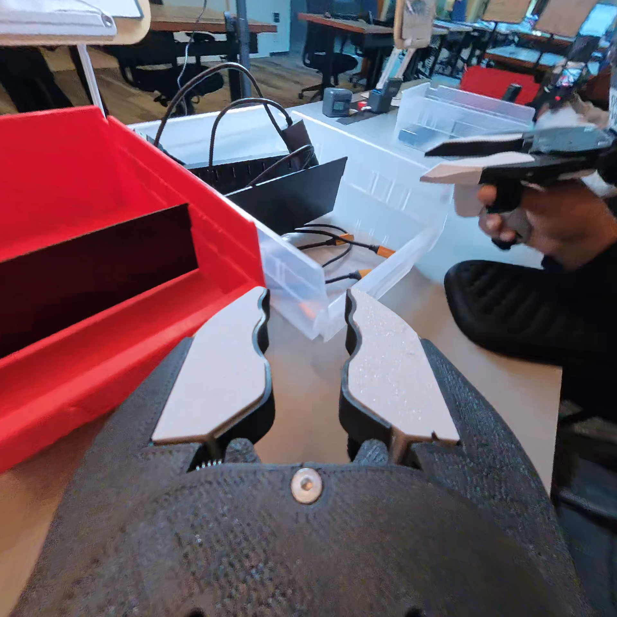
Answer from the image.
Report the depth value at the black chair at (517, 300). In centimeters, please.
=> The camera is 28.2 cm from the black chair at (517, 300).
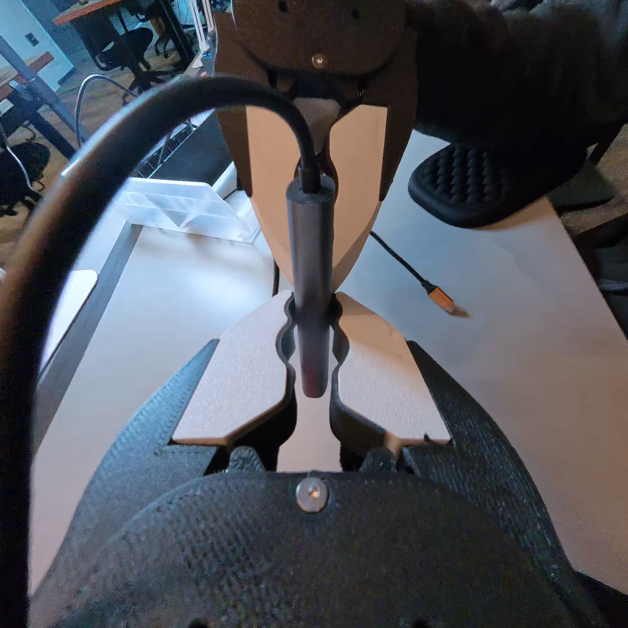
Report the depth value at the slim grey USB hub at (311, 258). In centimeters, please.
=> The camera is 9.1 cm from the slim grey USB hub at (311, 258).
